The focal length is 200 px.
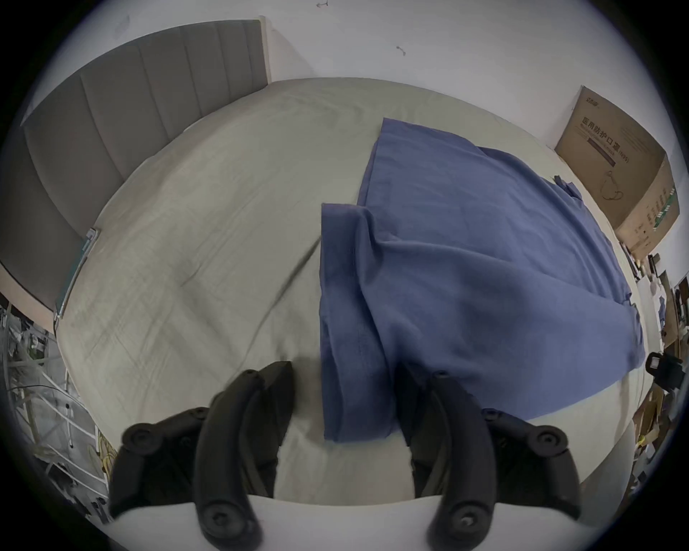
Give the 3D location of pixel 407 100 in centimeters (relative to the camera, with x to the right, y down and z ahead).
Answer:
(16.2, -45.4, 38.1)

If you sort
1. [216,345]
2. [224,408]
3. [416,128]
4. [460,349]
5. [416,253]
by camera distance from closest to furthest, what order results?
[224,408]
[216,345]
[460,349]
[416,253]
[416,128]

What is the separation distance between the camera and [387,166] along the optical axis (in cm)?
19.6

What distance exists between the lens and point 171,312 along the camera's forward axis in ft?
0.371

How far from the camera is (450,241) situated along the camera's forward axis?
145 millimetres

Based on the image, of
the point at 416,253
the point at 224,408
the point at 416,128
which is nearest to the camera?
the point at 224,408

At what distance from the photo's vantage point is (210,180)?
0.617 ft

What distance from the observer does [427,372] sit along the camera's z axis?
0.109 m

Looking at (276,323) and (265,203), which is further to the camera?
(265,203)

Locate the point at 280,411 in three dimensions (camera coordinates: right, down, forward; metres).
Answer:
(-0.036, 0.076, 0.096)

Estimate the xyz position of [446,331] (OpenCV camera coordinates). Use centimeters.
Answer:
(7.6, 4.1, 13.8)

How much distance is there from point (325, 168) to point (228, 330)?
0.175 metres

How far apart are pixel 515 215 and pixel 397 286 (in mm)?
162

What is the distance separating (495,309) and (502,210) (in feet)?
0.352

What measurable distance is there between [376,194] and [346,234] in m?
0.066

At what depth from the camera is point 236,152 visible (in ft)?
0.718

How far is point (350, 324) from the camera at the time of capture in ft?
0.446

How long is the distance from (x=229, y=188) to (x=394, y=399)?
240mm

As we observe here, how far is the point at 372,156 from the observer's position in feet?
0.675

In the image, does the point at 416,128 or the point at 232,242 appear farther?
the point at 416,128

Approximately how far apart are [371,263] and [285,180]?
121 millimetres

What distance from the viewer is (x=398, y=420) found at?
109mm

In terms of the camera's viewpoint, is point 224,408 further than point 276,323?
No
